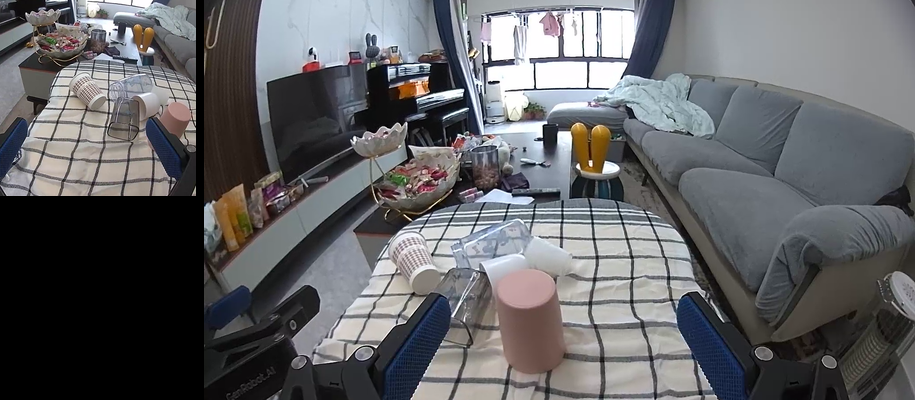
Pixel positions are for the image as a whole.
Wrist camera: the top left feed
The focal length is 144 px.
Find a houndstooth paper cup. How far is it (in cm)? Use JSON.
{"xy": [87, 91], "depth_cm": 37.3}
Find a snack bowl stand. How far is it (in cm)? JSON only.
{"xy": [61, 46], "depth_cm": 76.0}
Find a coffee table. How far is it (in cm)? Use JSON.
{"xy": [39, 65], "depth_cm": 77.0}
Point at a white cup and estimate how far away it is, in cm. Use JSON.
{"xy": [147, 105], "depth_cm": 32.5}
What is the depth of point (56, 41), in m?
0.806
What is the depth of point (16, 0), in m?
2.048
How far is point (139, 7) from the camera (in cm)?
411.6
